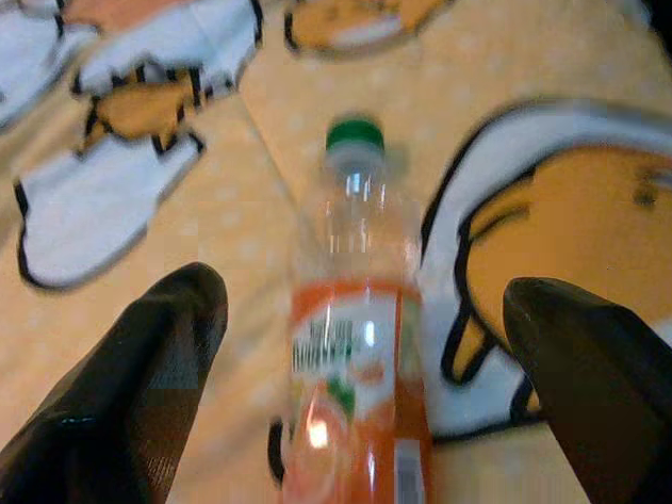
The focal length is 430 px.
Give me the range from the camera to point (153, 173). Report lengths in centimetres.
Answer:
24.5 centimetres
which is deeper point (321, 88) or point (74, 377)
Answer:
Point (321, 88)
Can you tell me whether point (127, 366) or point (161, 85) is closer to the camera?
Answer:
Point (127, 366)
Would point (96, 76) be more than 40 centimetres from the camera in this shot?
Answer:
No
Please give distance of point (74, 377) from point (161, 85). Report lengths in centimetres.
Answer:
26.3 centimetres
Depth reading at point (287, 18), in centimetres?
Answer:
28.1 centimetres
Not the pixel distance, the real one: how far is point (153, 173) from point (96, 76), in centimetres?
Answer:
11.1 centimetres
